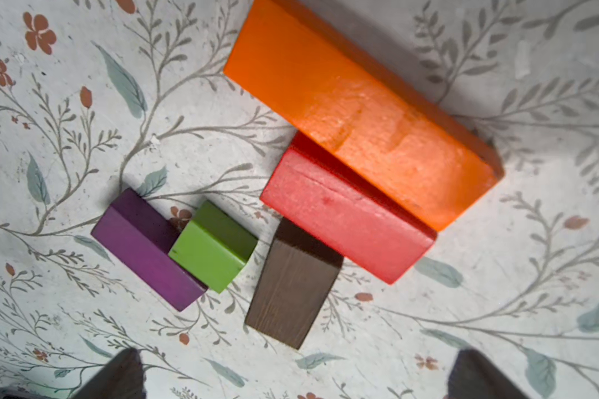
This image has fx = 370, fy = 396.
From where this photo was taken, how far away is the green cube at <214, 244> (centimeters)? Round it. 16cm
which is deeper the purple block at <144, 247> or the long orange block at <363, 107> the purple block
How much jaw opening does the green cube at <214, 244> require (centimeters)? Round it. 3cm
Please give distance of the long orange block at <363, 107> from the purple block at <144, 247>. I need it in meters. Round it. 0.13m
